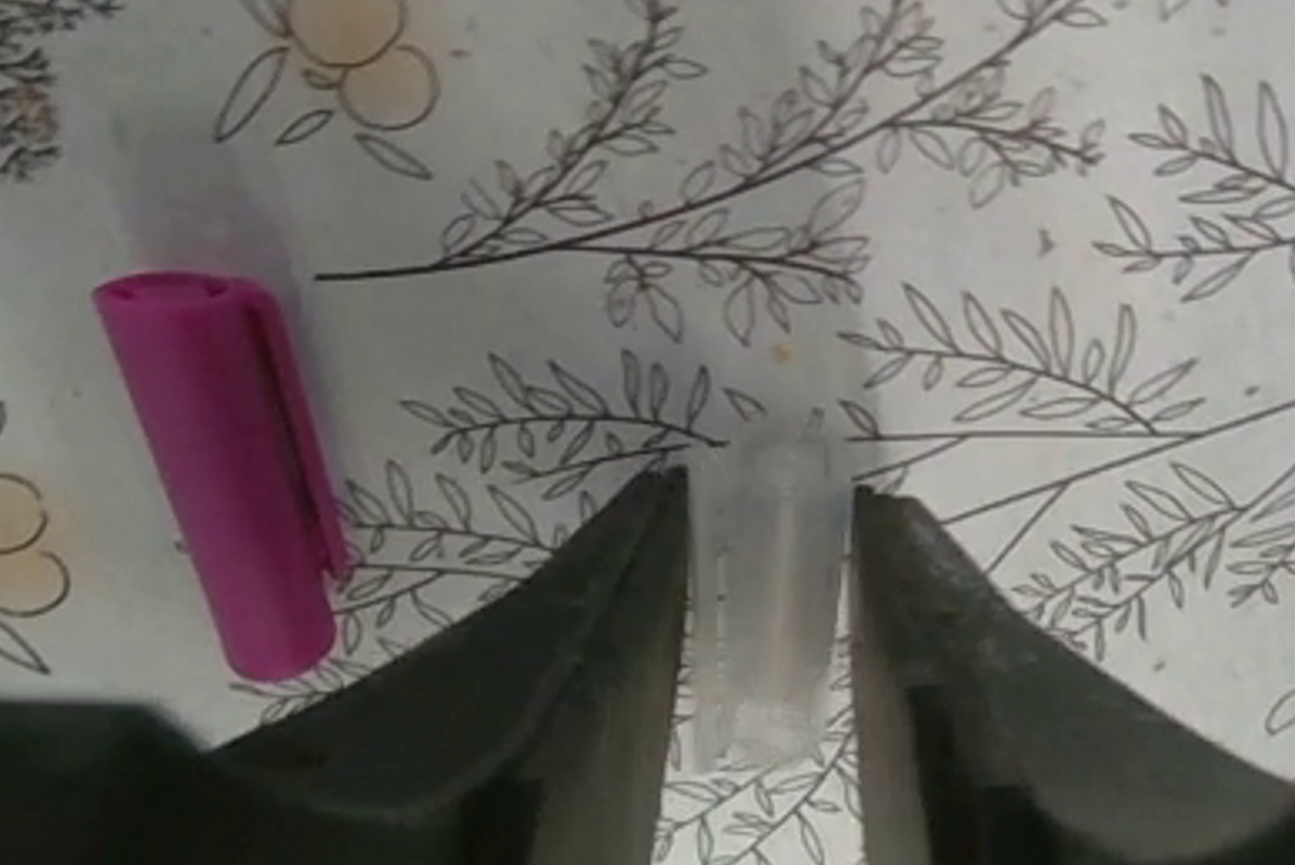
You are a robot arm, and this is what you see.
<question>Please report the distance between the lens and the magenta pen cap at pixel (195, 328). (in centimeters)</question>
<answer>I'd estimate 13cm.</answer>
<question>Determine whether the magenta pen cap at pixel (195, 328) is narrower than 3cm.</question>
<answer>yep</answer>
